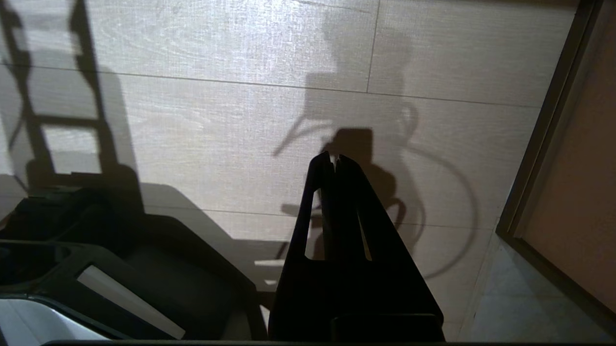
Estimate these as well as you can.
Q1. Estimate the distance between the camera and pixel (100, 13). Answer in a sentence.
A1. The depth is 15.6 inches.

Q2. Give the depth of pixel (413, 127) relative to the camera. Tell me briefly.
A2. Depth: 17.6 inches.

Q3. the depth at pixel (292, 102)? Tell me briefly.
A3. 17.2 inches from the camera.

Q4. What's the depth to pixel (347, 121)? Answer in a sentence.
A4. I'd estimate 17.5 inches.

